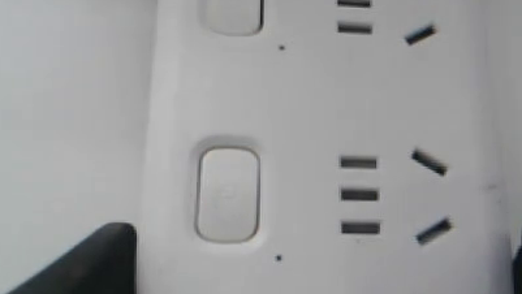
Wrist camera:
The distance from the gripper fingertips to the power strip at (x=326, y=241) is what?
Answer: ~1.0 centimetres
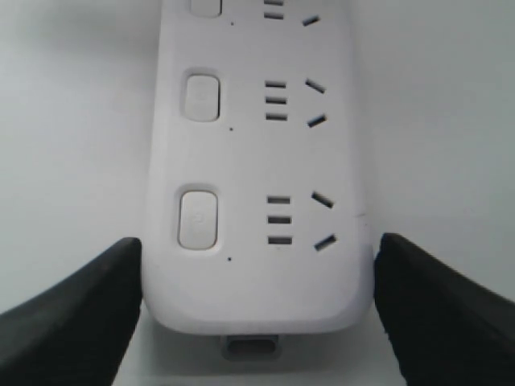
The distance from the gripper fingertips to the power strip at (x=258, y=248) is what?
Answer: ~1.0 centimetres
